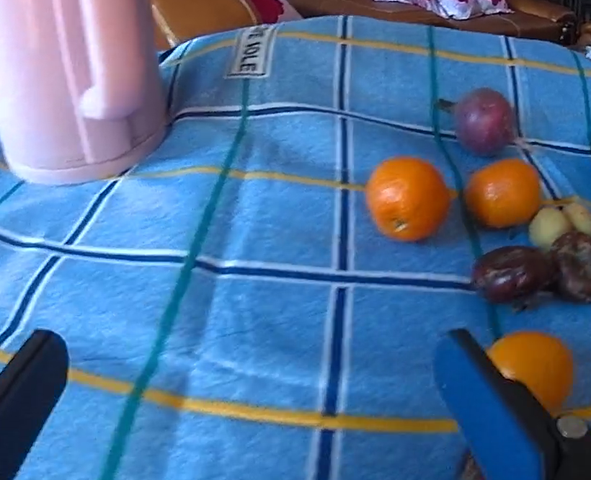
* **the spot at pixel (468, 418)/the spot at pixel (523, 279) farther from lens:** the spot at pixel (523, 279)
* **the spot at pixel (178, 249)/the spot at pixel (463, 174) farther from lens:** the spot at pixel (463, 174)
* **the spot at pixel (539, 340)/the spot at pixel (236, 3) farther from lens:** the spot at pixel (236, 3)
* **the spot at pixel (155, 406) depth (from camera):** 16.2 cm
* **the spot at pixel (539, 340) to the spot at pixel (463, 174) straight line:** 16.5 cm
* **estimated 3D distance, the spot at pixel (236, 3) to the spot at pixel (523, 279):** 115.3 cm
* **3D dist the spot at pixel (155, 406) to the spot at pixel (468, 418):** 12.2 cm
